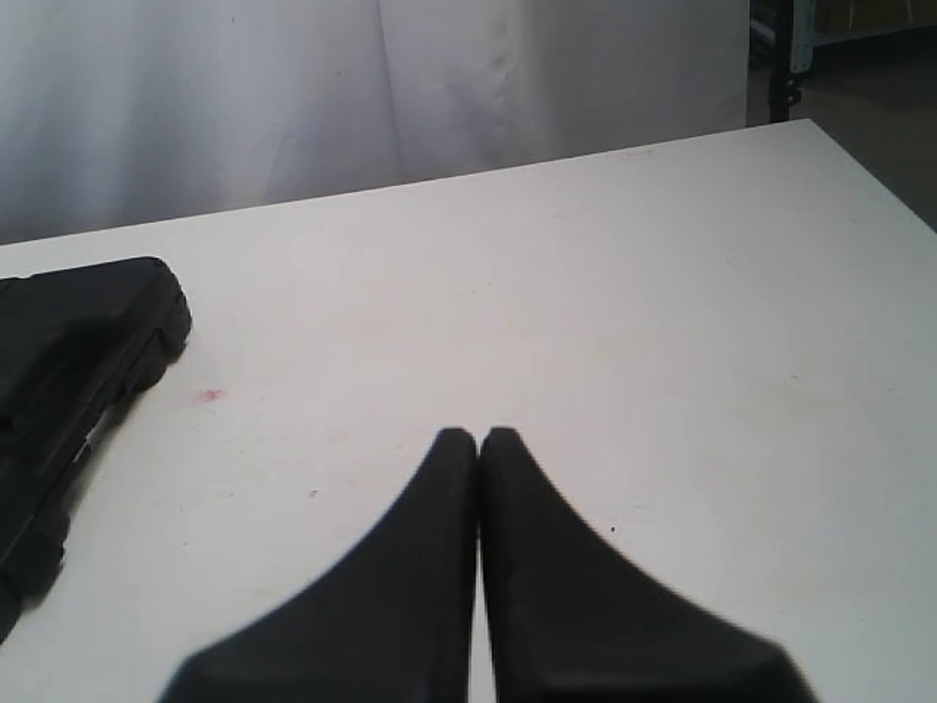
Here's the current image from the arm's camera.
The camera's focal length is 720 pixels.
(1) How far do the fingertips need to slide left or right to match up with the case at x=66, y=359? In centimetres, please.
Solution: left by 24.3
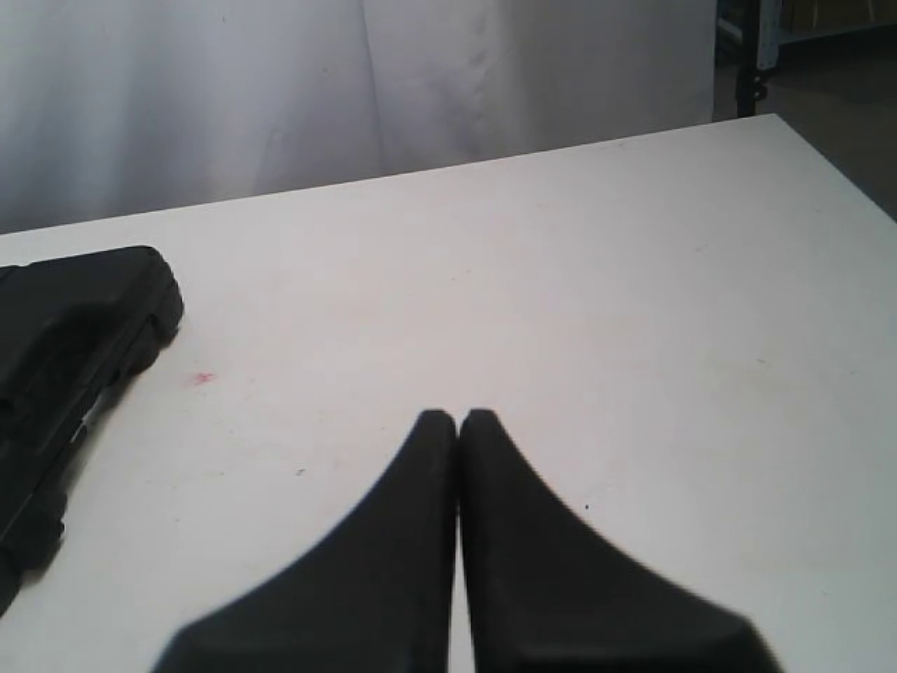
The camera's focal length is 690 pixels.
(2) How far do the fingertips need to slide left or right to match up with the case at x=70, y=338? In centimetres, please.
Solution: left by 24.1
